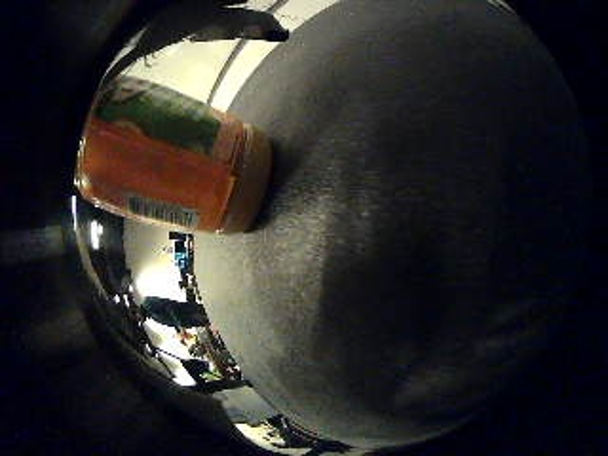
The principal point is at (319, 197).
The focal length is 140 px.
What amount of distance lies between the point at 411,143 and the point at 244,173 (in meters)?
0.068

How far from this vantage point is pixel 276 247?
0.202ft

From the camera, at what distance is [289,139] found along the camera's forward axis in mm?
76

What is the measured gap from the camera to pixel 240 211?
0.210 feet

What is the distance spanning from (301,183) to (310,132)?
2.6 centimetres

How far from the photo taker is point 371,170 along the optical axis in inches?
1.70

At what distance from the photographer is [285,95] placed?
102 mm

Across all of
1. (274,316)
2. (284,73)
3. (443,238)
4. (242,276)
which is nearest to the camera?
(443,238)

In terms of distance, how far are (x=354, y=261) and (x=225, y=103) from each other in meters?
1.110

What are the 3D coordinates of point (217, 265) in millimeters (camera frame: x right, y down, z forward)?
(-126, 79, 121)

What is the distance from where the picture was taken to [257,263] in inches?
2.73

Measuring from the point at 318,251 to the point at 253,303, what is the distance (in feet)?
0.214

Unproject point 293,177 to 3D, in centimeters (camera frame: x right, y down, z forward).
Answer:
(-1.7, -0.7, 6.5)

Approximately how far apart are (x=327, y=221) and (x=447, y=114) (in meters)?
0.052

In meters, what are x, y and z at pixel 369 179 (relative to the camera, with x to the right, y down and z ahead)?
(0.012, -0.004, 0.043)

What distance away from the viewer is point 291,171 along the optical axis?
67mm

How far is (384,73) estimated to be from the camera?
0.160 feet

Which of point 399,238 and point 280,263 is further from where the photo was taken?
point 280,263

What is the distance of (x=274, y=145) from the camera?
3.40 inches

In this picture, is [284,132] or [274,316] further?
[284,132]

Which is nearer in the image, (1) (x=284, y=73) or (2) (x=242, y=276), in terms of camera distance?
(2) (x=242, y=276)

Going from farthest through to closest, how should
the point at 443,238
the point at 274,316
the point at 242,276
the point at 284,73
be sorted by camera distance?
the point at 284,73
the point at 242,276
the point at 274,316
the point at 443,238

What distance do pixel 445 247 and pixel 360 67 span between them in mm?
86
